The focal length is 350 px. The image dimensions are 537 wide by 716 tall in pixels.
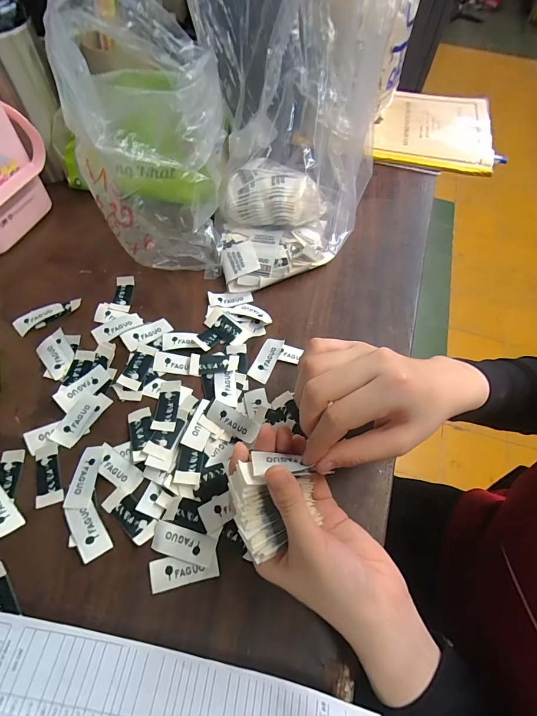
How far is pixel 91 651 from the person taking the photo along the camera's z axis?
0.690 feet

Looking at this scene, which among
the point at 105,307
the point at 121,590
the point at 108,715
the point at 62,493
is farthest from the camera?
the point at 105,307

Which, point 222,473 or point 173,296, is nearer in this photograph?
point 222,473

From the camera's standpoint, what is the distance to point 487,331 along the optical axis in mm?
1299

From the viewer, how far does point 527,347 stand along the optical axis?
1313 mm

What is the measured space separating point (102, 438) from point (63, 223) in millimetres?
289

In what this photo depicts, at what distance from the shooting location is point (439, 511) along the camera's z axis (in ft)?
1.34

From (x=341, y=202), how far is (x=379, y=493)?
35.8cm

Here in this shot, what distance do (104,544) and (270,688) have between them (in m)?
0.14

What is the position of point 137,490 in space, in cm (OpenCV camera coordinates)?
(-10.4, 10.4, 27.4)

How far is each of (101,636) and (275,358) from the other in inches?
9.40

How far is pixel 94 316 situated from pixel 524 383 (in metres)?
0.42

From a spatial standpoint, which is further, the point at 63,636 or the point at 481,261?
the point at 481,261

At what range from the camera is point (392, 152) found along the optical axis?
516mm

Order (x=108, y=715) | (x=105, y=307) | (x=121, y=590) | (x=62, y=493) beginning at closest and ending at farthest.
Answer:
1. (x=108, y=715)
2. (x=121, y=590)
3. (x=62, y=493)
4. (x=105, y=307)

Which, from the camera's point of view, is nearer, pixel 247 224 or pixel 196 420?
pixel 196 420

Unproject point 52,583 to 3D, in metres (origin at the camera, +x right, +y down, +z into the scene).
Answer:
(-0.150, 0.157, 0.240)

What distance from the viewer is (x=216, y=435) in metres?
0.29

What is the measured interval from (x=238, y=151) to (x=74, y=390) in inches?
13.97

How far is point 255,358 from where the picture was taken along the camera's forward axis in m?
0.34

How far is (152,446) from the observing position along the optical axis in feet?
0.94

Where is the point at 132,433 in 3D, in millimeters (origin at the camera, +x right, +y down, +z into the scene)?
(-115, 64, 295)

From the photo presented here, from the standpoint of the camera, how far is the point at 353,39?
41.5 cm
